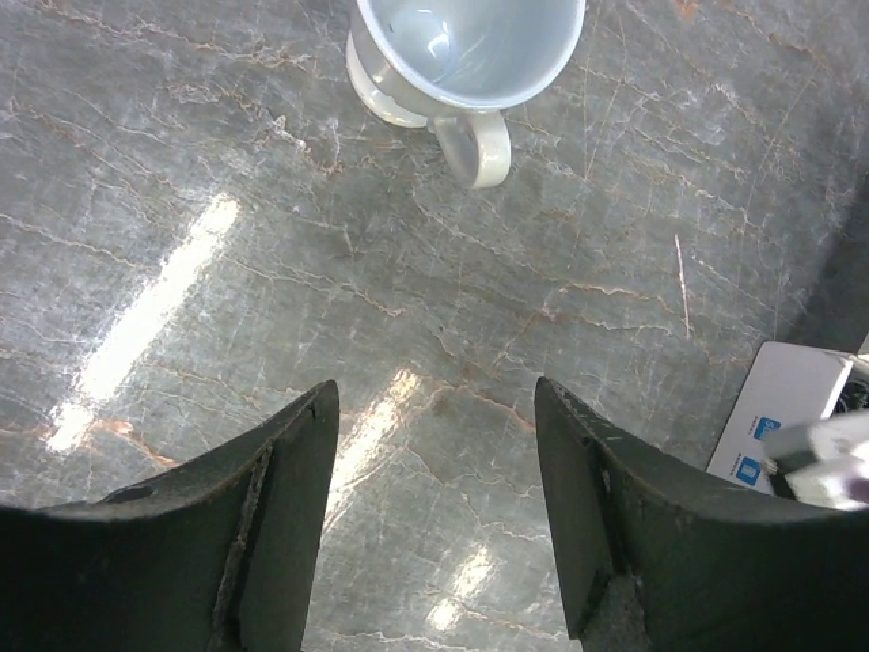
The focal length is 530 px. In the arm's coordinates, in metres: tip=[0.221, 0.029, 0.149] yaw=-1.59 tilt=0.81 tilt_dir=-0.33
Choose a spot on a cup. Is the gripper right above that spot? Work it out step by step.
Cup: at (462, 55)
Going straight down, the gripper lands at: (356, 333)
Offset right in the picture ≈ 0.048 m
Offset up in the picture ≈ 0.135 m
Picture right, in the arm's axes = (cos(yaw), sin(yaw)) = (cos(-1.59), sin(-1.59)) = (-0.019, -1.000)
Picture up, in the arm's axes = (-sin(yaw), cos(yaw)) = (1.000, -0.019)
Move = offset right × picture right + offset up × picture up = 0.048 × (-0.019, -1.000) + 0.135 × (1.000, -0.019) = (0.134, -0.051) m
Target = tip + move = (0.221, 0.029) + (0.134, -0.051) = (0.355, -0.022) m
Distance to move = √(0.134² + (-0.051)²) = 0.143 m
Lined up (within 0.02 m)? 0.143 ≥ 0.02, so no
